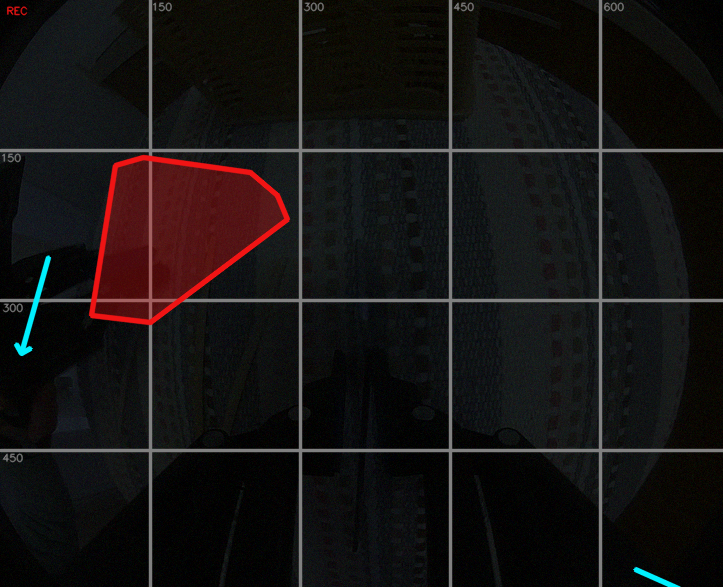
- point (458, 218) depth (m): 0.13
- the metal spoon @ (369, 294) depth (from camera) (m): 0.13
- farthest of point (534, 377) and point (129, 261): point (129, 261)
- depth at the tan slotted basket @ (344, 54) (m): 0.10
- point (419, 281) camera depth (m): 0.13
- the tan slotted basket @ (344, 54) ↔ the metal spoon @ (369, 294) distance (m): 0.12
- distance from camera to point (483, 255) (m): 0.12
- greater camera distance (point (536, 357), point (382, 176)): point (382, 176)
